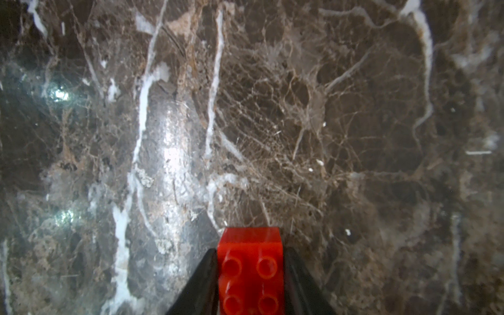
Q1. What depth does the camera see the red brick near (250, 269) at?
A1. That's 8cm.

